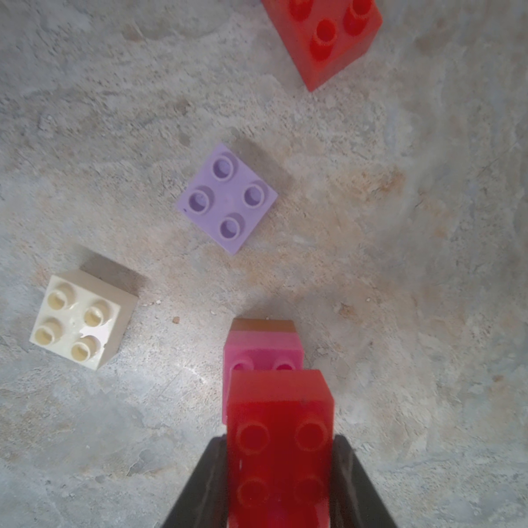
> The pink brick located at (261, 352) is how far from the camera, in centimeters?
12.2 centimeters, roughly.
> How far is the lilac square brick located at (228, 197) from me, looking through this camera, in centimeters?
Estimated at 12.6 centimeters.
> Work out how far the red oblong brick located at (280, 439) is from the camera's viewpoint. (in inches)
That's 3.3 inches.
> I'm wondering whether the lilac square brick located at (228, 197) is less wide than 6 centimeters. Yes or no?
yes
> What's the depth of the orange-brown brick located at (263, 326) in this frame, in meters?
Around 0.144 meters.
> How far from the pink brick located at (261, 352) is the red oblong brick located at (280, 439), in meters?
It's about 0.042 meters.
